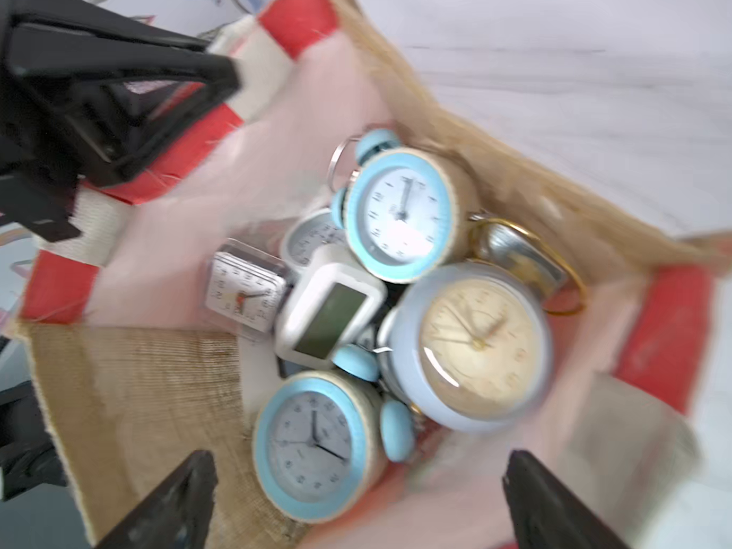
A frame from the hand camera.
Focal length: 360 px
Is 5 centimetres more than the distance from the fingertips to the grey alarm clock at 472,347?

No.

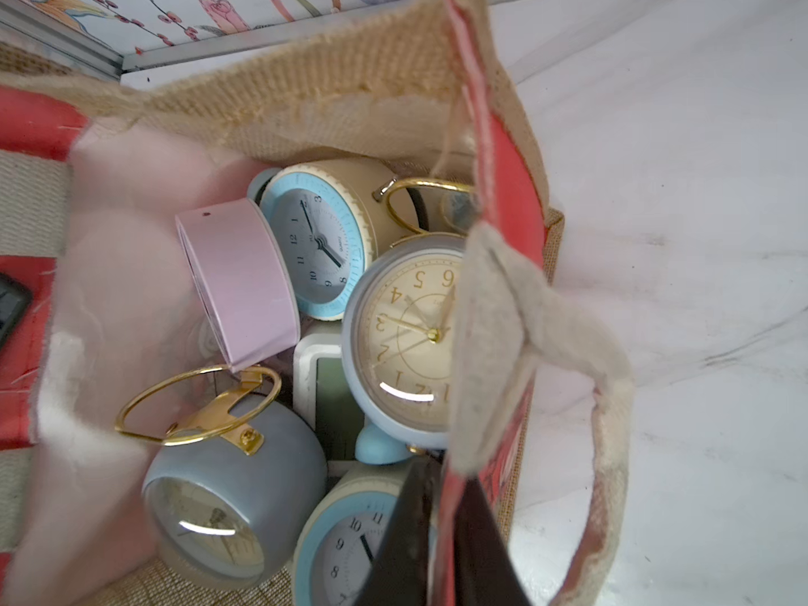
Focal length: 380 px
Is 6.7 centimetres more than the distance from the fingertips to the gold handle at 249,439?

No.

